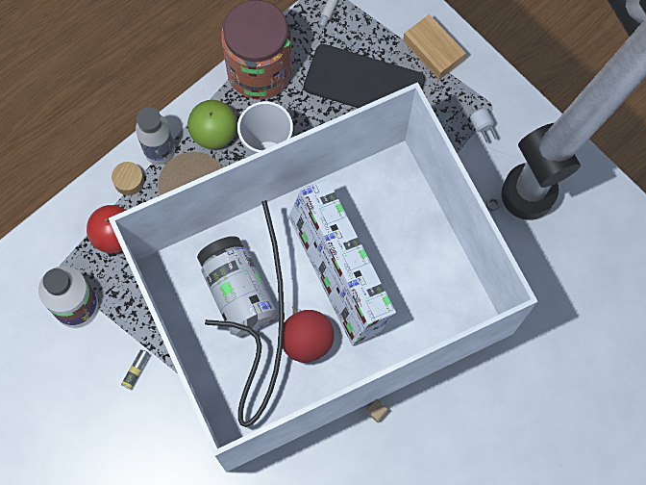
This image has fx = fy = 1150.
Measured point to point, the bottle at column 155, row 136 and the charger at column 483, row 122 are 1.4 ft apart.
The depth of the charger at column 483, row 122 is 5.0 ft.
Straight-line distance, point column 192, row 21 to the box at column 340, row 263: 4.4 ft.
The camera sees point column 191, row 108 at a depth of 5.1 ft.
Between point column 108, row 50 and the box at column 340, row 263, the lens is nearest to the box at column 340, row 263.
